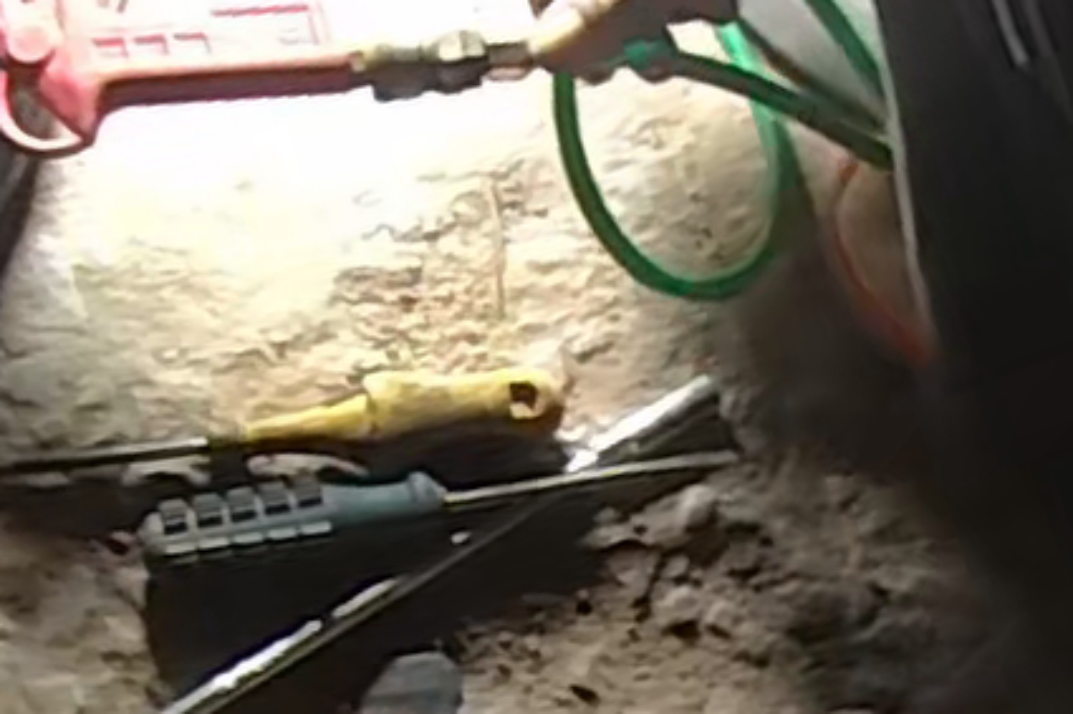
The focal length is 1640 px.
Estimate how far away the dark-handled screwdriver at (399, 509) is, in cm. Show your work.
Edge pixels: (134, 536), (725, 466)
Actual size parallel to the image plane ~ 19.4 cm
Size in pixels = sqrt((725 - 134)**2 + (536 - 466)**2) = 595 px
Depth = focal length * actual size / size in pixels = 1640 * 19.4 / 595 = 53.5 cm
